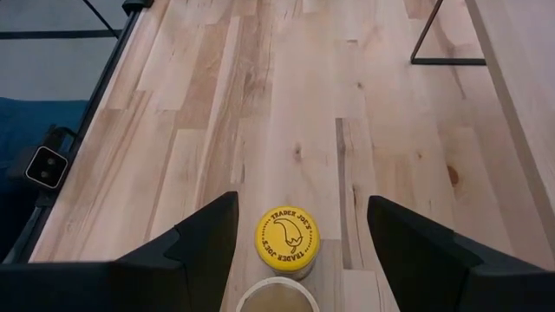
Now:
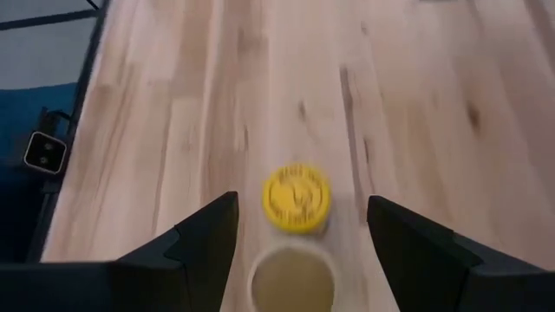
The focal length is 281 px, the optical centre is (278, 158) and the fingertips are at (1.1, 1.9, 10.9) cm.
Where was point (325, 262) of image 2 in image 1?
[310, 301]
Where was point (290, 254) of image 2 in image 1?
[278, 289]
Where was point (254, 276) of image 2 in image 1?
[242, 307]
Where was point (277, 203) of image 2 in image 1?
[269, 240]
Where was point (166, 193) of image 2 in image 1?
[159, 218]
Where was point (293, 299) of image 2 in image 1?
out of view
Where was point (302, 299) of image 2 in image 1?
out of view
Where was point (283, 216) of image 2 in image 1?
[273, 253]
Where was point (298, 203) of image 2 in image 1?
[289, 242]
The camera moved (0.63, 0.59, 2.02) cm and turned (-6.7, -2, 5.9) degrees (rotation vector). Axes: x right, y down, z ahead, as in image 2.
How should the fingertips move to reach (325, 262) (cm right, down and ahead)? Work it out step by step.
Same point in image 1: (310, 301)
Lens distortion: small
With the camera's turn undone = (310, 301) rotated by (6.7, 2, -5.9) degrees = (330, 258)
Shift in x = 330 - 325 = 5 px, too small to triangulate
Depth ≈ 17.3 cm
Right of the camera = (x - centre x) * depth / focal length = (325 - 278) * 17.3 / 281 = 2.9 cm
Down from the camera = (y - centre y) * depth / focal length = (262 - 158) * 17.3 / 281 = 6.4 cm
From the fingertips = (right, down, depth) - fingertips = (2.9, 6.4, 17.3) - (1.1, 1.9, 10.9) = (1.8, 4.5, 6.4) cm
Between the fingers? no
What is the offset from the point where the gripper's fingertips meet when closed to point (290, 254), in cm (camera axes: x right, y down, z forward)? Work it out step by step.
Same point in image 1: (278, 289)
Lens distortion: small
With the camera's turn undone = (278, 289) rotated by (6.7, 2, -5.9) degrees = (299, 250)
Shift in x = 299 - 290 = 9 px, too small to triangulate
Depth ≈ 18.1 cm
Right of the camera = (x - centre x) * depth / focal length = (290 - 278) * 18.1 / 281 = 0.8 cm
Down from the camera = (y - centre y) * depth / focal length = (254 - 158) * 18.1 / 281 = 6.2 cm
From the fingertips = (right, down, depth) - fingertips = (0.8, 6.2, 18.1) - (1.1, 1.9, 10.9) = (-0.3, 4.3, 7.2) cm
Between the fingers? no
